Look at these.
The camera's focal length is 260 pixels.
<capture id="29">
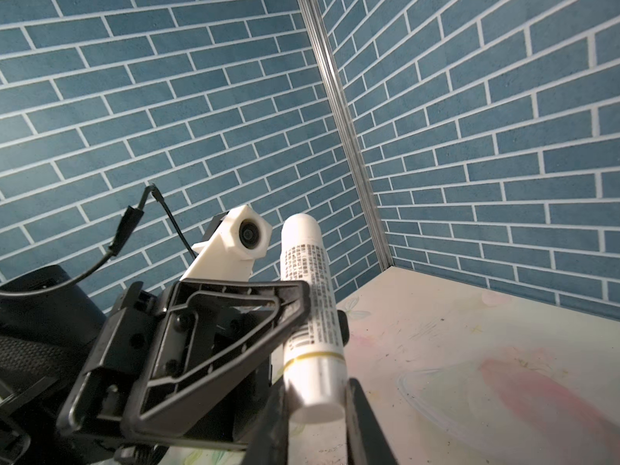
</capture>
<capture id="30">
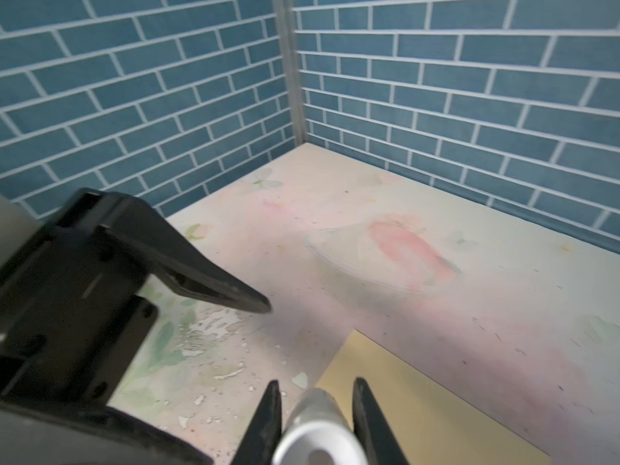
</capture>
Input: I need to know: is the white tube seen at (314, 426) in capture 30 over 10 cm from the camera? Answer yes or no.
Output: No
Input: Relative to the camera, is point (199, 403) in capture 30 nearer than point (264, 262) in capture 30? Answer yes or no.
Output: Yes
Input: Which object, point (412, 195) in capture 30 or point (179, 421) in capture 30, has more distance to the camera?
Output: Point (412, 195) in capture 30
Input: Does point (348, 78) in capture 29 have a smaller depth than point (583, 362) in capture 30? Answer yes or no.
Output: No
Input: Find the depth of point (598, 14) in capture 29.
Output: 31.6 cm
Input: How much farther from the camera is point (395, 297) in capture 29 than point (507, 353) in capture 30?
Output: 34.0 cm
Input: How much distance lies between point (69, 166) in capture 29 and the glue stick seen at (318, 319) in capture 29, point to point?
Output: 64.5 cm
